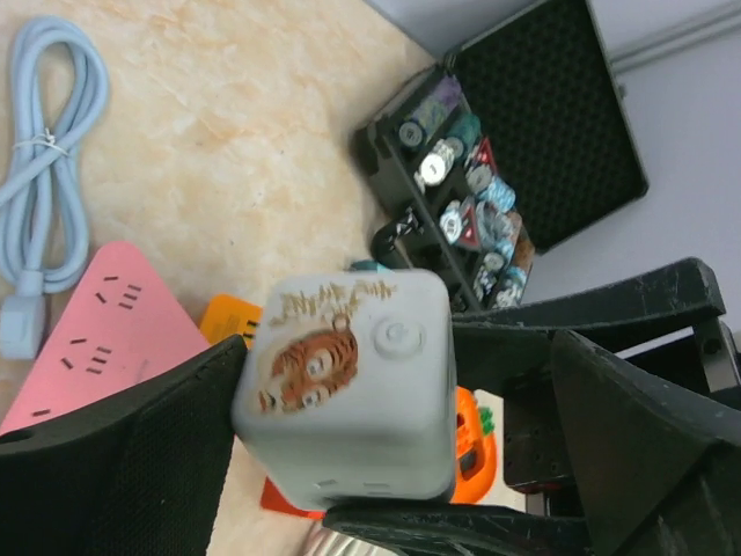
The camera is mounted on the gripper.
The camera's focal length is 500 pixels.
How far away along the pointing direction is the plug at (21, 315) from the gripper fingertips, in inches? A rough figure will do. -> Around 3 inches
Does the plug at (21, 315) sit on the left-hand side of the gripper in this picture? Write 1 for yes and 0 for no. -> 1
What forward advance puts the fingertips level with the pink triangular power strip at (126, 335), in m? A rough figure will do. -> Around 0.09 metres
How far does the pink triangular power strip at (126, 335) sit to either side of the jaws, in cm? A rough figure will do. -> 17 centimetres left
